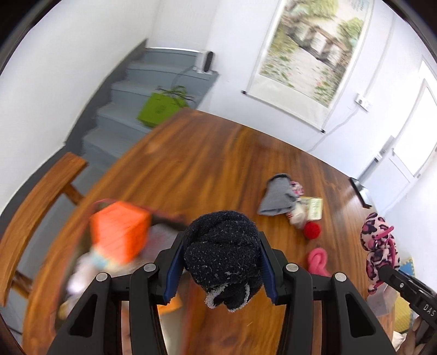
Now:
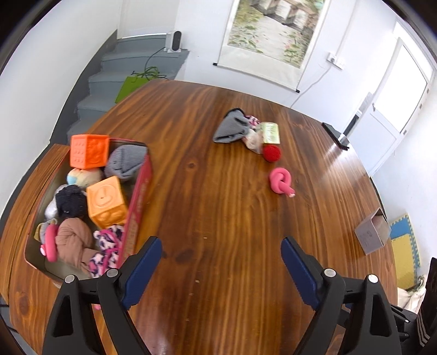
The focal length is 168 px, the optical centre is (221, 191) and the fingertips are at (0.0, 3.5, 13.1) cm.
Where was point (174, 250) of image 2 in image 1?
[220, 335]
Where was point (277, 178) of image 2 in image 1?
[316, 260]
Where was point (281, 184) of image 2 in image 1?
[319, 267]
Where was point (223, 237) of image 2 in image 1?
[264, 323]
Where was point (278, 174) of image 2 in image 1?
[317, 255]
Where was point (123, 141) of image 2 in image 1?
[164, 217]
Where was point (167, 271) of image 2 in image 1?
[213, 353]
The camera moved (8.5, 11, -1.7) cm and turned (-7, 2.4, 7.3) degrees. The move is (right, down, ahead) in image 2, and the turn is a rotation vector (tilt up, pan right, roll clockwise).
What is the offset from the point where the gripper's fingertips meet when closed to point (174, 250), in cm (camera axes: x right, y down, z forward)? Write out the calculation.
In image 1: (220, 335)
Lens distortion: too large to triangulate
Estimated depth ≈ 22.8 cm
Right of the camera ≈ -6.7 cm
Down from the camera ≈ 8.5 cm
Offset = (right, down, depth) − fingertips = (-6.7, 8.5, 22.8) − (0.0, 3.5, 13.1) = (-6.7, 5.0, 9.7) cm
Between the fingers? no
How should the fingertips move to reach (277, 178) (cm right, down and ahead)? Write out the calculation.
In image 1: (316, 260)
Lens distortion: too large to triangulate
Estimated depth ≈ 32.0 cm
Right of the camera ≈ 11.2 cm
Down from the camera ≈ -2.7 cm
Offset = (right, down, depth) − fingertips = (11.2, -2.7, 32.0) − (0.0, 3.5, 13.1) = (11.2, -6.2, 18.9) cm
Between the fingers? no
